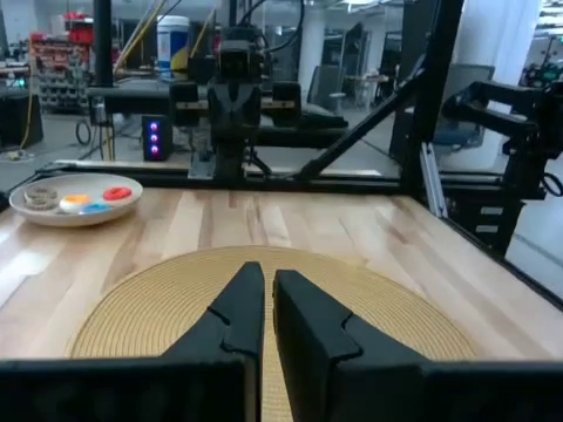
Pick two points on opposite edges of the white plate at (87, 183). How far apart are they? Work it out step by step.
Actual size ≈ 15.2 cm
Edges: (12, 206), (141, 194)
Size in pixels = √((141 − 12)² + (206 − 194)²) = 130 px
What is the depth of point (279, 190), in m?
0.563
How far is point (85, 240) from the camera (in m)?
0.406
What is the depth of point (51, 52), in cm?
343.3
